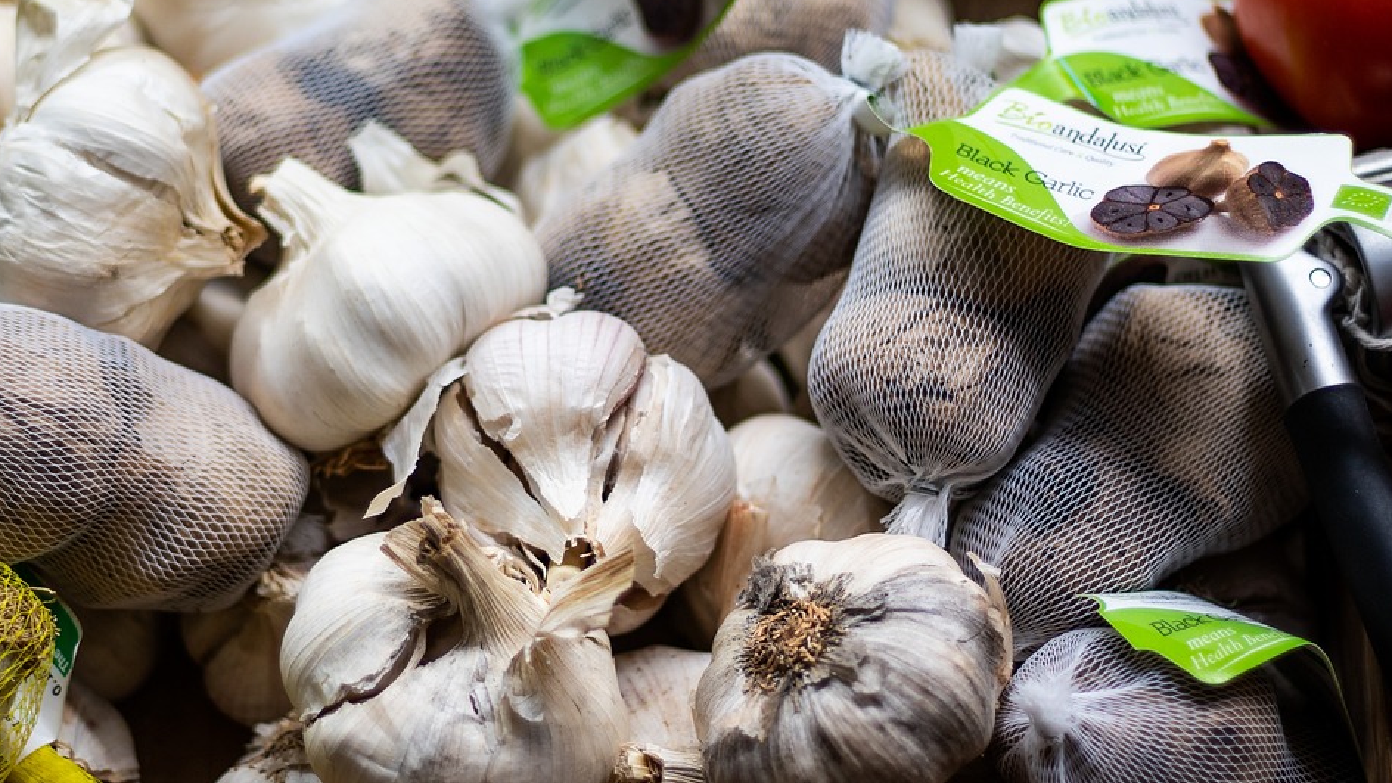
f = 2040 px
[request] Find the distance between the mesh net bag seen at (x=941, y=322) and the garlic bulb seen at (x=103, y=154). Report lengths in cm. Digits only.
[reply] 19.0
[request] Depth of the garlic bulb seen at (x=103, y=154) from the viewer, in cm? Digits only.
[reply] 46.4
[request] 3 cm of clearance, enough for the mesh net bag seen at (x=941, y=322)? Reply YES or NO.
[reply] NO
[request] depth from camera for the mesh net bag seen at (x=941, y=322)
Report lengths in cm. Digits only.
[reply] 44.0
